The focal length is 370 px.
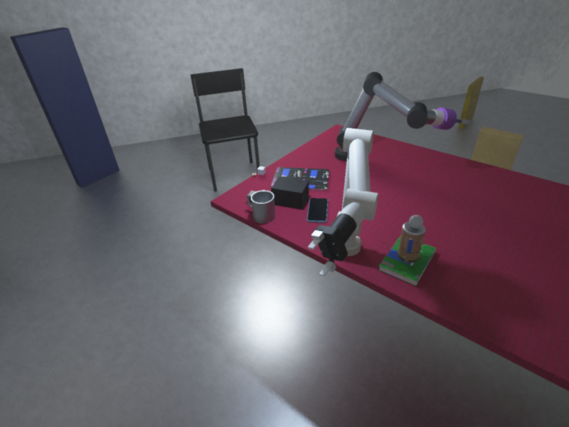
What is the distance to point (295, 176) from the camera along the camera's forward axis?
5.337 feet

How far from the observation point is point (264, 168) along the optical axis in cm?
166.6

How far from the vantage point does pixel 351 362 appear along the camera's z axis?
5.819ft

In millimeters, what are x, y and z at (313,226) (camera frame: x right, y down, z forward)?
(107, 49, 1354)

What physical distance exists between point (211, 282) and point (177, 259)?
1.104ft

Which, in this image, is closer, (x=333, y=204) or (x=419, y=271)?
(x=419, y=271)

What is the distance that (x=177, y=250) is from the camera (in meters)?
2.484

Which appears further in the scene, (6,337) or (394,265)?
(6,337)

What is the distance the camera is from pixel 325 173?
64.56 inches

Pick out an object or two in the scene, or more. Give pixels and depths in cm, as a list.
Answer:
- box [290,192]: 140.9 cm
- ball [415,221]: 107.4 cm
- mug [262,209]: 134.3 cm
- phone [317,210]: 142.1 cm

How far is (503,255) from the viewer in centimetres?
119.1

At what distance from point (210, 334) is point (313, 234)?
1368mm

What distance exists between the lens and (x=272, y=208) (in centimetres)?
136.0

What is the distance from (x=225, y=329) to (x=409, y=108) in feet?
4.625

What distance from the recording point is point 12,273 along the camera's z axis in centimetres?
237.8

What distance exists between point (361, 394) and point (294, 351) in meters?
0.370

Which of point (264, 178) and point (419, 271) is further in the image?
point (264, 178)

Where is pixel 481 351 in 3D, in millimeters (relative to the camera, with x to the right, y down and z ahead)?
(964, 674, 1791)
